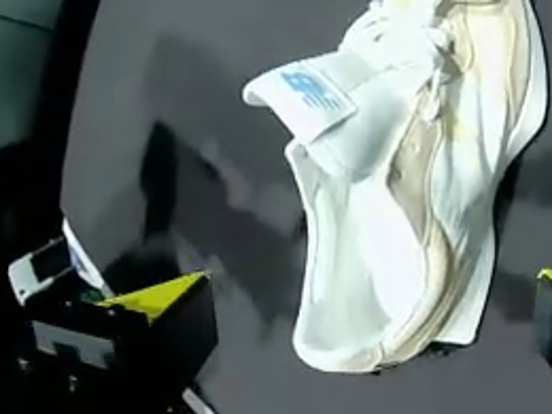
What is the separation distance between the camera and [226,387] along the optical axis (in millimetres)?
498

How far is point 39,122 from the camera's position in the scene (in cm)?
234.6

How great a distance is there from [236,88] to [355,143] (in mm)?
305

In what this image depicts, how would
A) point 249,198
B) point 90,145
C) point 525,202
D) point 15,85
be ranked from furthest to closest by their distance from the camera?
1. point 15,85
2. point 90,145
3. point 249,198
4. point 525,202

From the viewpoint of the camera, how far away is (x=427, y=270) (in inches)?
8.59

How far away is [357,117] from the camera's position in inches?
7.31

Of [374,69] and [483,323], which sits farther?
[483,323]

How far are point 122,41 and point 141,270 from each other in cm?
38.1

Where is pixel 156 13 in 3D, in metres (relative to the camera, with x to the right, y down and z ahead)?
(-0.192, -0.278, 0.620)

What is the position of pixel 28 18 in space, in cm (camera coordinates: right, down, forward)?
(-142.9, -93.0, 207.3)

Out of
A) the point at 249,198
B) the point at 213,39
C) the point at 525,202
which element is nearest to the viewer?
the point at 525,202

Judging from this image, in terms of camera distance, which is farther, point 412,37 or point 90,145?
point 90,145

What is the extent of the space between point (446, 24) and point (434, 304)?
0.15 metres

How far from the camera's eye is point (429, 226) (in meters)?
0.21

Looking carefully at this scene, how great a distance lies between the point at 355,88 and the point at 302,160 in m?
0.06

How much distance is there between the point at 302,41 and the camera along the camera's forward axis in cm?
39.3

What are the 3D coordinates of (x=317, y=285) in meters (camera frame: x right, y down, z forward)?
(0.022, 0.045, 0.256)

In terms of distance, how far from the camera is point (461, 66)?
0.710 feet

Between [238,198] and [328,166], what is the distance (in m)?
0.29

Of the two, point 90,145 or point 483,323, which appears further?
point 90,145

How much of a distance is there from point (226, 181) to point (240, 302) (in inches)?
5.01

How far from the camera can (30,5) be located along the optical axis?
80.78 inches

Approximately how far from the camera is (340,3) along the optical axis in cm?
35.9
